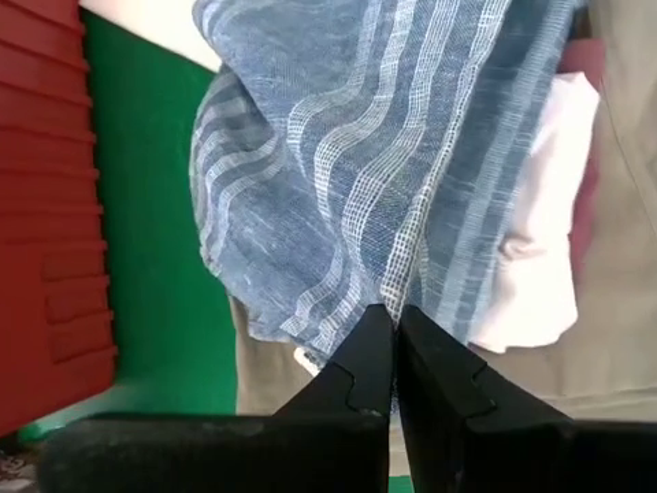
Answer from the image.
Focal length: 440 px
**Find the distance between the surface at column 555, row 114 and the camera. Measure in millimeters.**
183 millimeters

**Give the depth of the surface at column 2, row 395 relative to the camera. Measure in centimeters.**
30.9 centimeters

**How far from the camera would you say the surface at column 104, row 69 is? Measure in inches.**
15.4 inches

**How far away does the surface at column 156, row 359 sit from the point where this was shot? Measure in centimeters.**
38.5 centimeters

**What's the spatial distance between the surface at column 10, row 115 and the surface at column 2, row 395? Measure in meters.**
0.201 meters

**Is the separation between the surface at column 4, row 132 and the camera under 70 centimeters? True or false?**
true

